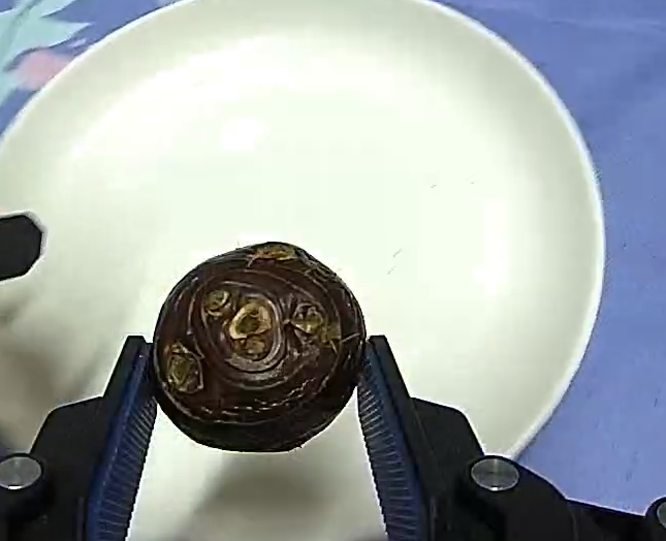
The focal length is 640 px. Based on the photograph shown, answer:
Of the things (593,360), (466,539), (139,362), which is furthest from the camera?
(593,360)

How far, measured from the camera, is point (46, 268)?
0.834ft

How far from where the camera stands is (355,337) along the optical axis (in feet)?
0.379

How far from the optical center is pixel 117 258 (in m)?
0.257

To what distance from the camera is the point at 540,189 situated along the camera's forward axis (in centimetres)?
23.9

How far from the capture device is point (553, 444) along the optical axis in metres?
0.214

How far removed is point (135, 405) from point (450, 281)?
16.3 cm

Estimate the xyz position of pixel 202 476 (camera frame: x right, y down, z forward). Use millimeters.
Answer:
(-44, 73, 212)

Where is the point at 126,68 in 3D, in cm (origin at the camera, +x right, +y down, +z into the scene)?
(-10.0, -9.7, 28.5)

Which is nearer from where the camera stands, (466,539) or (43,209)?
(466,539)

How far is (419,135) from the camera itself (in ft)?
0.889

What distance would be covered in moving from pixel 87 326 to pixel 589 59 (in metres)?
0.269

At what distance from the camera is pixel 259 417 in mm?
107

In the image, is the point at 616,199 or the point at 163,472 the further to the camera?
the point at 616,199

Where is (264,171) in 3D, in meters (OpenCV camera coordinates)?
(-0.029, -0.043, 0.272)

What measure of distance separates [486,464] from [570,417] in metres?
0.155

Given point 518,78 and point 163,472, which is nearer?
point 163,472

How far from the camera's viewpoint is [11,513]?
0.066 m

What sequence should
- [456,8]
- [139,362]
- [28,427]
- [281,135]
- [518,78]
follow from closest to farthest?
[139,362]
[28,427]
[518,78]
[281,135]
[456,8]

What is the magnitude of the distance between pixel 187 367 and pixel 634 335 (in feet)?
0.614

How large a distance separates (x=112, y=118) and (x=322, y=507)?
201 mm

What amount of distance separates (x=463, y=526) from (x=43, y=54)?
356mm

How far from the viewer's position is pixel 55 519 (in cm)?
6.9
